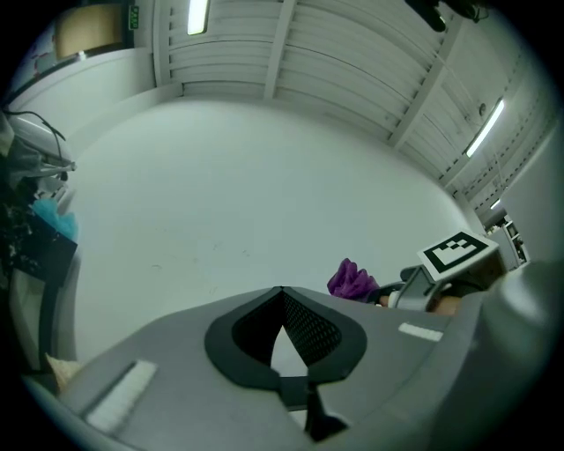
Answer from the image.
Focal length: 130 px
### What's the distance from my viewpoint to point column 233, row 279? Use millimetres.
Point column 233, row 279 sits about 268 mm away.

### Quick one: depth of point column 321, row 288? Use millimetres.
About 295 mm.

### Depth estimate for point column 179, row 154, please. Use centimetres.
Estimated at 45.8 cm.

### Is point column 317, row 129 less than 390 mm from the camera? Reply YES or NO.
NO

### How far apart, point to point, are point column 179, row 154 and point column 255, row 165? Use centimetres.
roughly 35.3 cm

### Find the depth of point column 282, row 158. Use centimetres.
56.5 cm.

